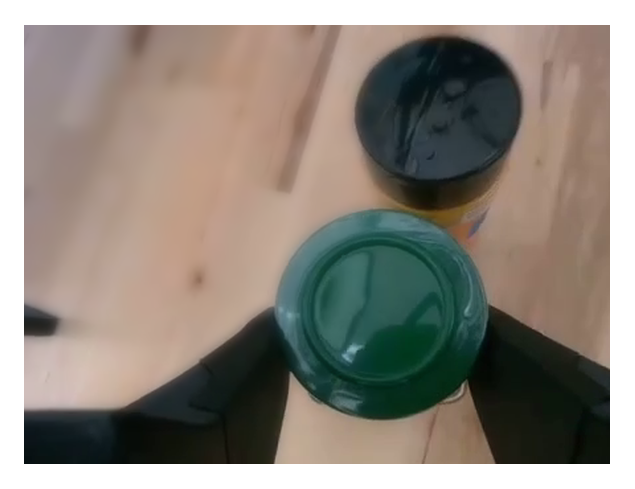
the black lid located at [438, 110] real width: 1.7 in
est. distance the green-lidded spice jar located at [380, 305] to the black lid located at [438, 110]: 2.3 in
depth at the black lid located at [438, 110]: 4.5 in
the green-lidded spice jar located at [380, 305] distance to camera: 3.5 in
